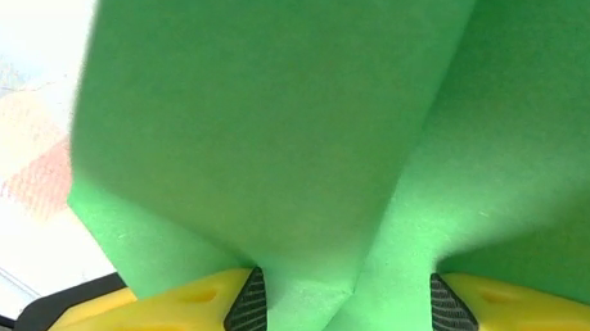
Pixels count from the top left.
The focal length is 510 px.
Fingers up or down in cam image for the paper @ (324, 50) ... up
the paper @ (324, 50) horizontal offset from tool tip (cm; use signs: + is right) ... -0.4
